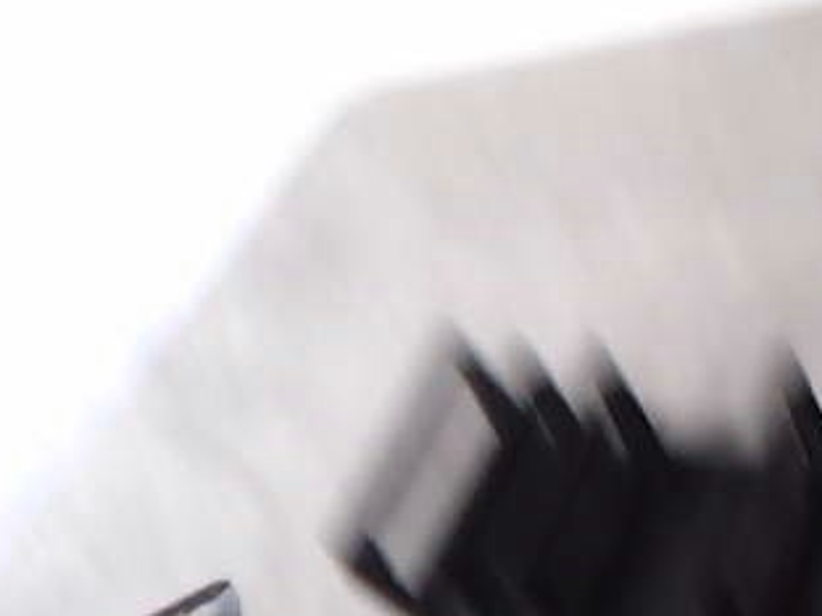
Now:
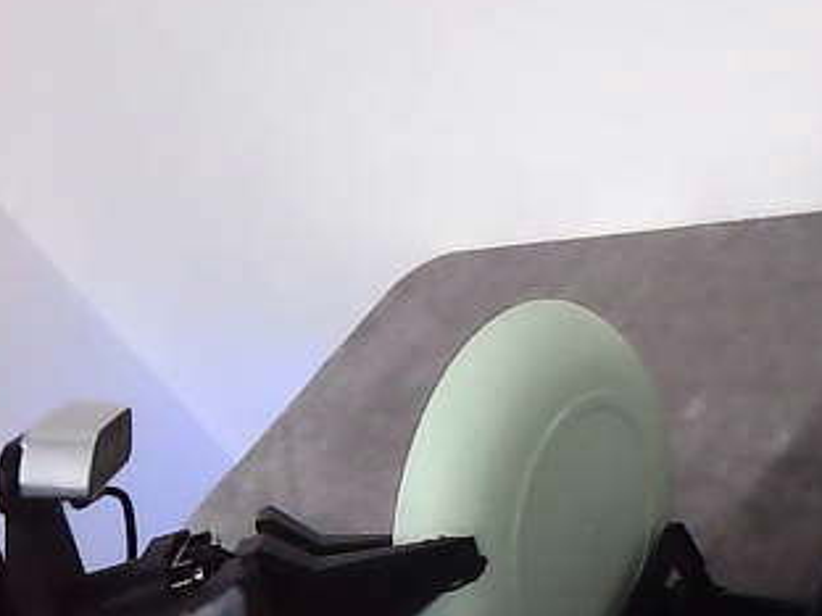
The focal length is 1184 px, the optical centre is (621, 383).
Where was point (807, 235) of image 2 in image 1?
[758, 31]
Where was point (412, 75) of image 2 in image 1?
out of view
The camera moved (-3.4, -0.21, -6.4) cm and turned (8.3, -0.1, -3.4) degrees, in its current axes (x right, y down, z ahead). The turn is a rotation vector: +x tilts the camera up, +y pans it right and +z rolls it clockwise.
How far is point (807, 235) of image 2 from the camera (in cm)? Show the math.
In image 1: (758, 31)
Lens distortion: small
Without the rotation = (758, 31) rotated by (-8.3, 0.1, 3.4) degrees = (771, 219)
Disparity in x = 771 - 807 = -36 px
Pixels from centre = 771 - 621 = 150 px
Depth = (focal length × move right - pixels from centre × move ahead) / disparity = (1184 × (-3.4) - 150 × (-6.4)) / (-36) = (-4025.6 - (-960)) / (-36) = -3065.6 / (-36) = 85.2 cm
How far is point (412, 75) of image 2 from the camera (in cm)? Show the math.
In image 1: out of view, so can't triangulate
Estimated depth ≈ 95.7 cm
